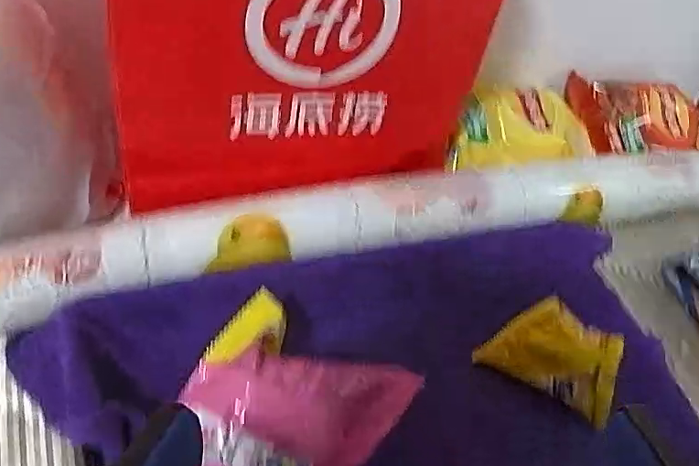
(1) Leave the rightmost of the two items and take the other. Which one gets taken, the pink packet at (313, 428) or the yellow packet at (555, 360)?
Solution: the pink packet
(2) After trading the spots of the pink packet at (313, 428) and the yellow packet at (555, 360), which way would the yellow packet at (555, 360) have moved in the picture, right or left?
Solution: left
